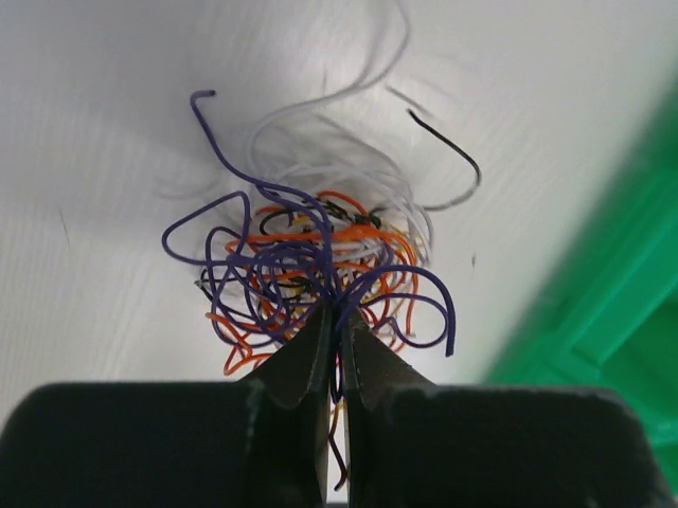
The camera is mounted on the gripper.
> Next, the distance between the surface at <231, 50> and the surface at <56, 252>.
4.0 in.
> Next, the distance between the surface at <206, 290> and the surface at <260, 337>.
1.5 in.
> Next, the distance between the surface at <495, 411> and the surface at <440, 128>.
5.8 in.
